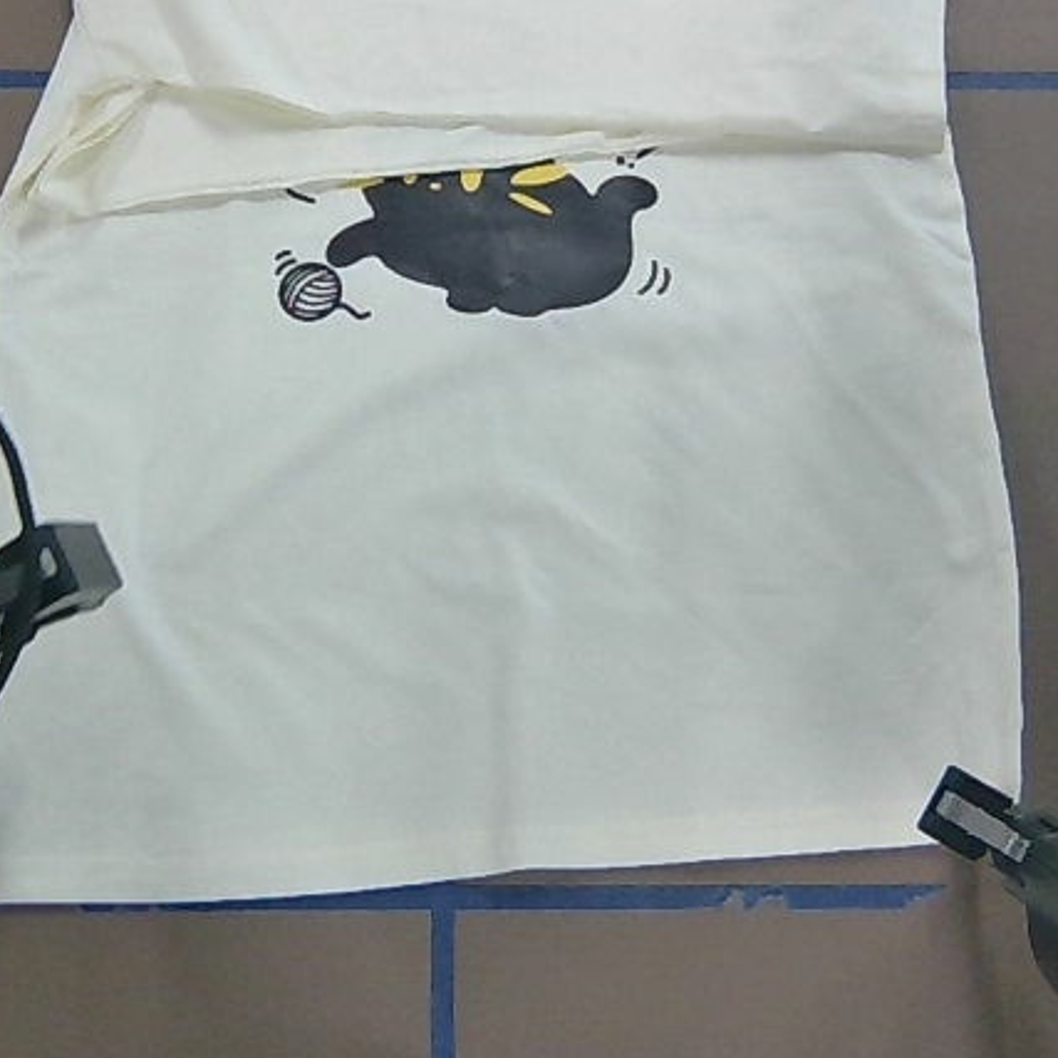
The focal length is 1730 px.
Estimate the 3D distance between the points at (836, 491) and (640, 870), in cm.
19.7
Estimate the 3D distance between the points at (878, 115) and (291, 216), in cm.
30.1
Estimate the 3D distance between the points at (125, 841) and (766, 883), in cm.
28.3
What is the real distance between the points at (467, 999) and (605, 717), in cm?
13.4
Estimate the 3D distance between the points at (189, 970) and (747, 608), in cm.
29.3
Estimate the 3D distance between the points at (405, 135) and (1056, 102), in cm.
33.8
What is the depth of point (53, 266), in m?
0.858
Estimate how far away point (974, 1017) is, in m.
0.742
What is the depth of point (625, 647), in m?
0.797
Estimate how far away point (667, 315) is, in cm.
85.1
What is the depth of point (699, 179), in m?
0.877
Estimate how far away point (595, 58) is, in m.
0.900
